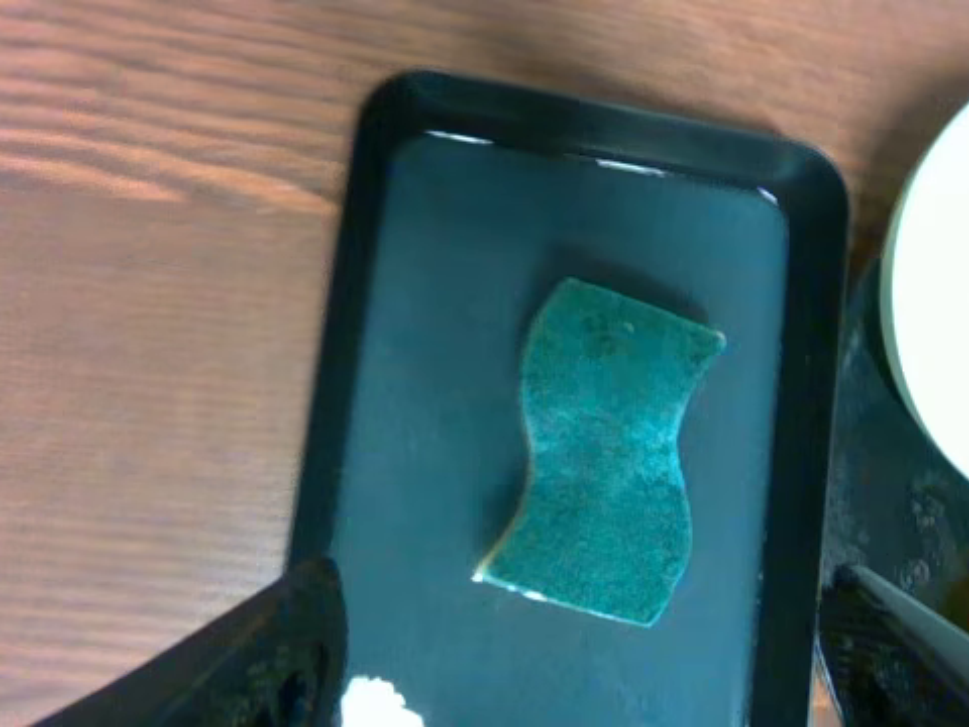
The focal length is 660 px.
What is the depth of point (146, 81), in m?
0.250
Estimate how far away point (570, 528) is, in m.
0.240
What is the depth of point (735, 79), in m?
0.293
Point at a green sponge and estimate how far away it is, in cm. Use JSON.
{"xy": [590, 554], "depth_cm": 23.9}
